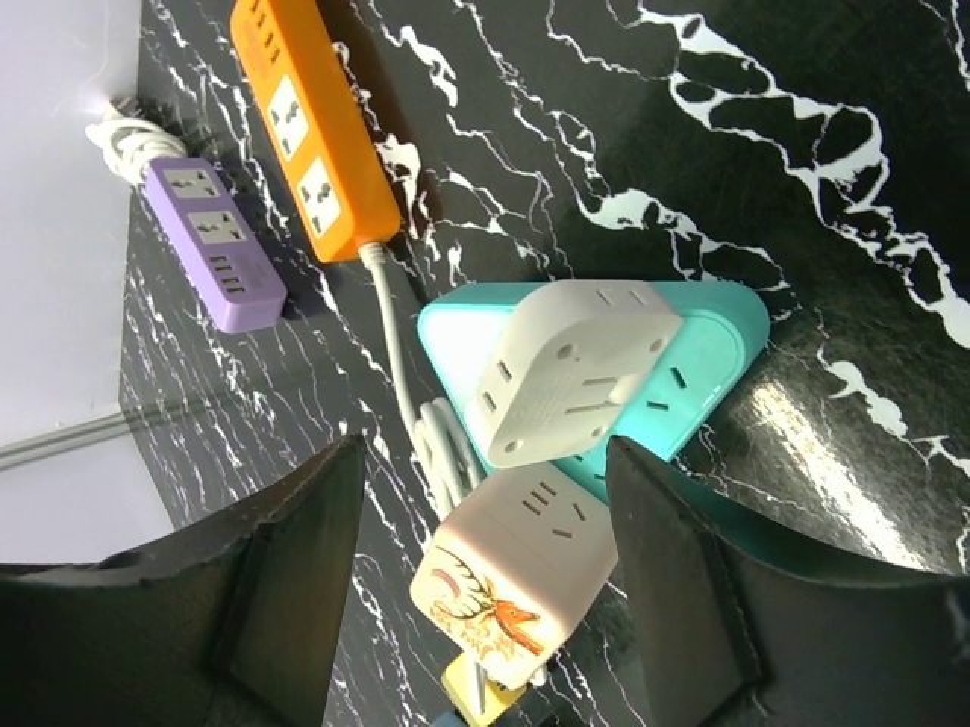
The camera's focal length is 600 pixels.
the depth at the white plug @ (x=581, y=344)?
6.3 in
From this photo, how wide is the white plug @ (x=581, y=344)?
2.7 in
